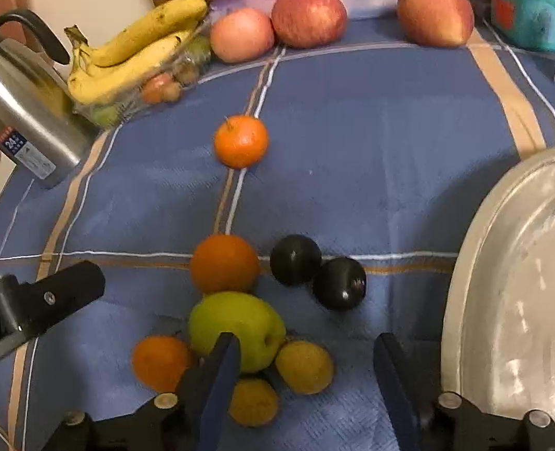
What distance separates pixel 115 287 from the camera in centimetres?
21.5

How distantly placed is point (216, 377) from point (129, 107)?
1.193ft

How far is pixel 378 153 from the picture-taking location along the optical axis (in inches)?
7.58

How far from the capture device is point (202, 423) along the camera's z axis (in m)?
0.066

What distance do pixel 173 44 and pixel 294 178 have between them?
230 millimetres

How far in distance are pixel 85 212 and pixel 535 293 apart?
36.8cm

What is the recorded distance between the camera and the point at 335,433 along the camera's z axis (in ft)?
0.397

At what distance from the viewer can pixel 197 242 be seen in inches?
8.18

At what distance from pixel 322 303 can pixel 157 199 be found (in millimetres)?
166

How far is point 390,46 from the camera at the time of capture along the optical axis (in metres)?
0.258

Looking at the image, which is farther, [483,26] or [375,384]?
[483,26]

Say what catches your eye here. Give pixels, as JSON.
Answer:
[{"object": "glossy green apple", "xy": [234, 329]}]

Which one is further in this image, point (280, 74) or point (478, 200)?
point (280, 74)

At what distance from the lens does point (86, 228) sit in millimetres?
269

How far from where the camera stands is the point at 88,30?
398 millimetres

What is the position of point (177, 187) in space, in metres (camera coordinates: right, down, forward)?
(-0.079, -0.031, 0.244)

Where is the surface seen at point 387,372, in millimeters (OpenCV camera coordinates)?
(35, 47, 89)

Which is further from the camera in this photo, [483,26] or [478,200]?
[483,26]
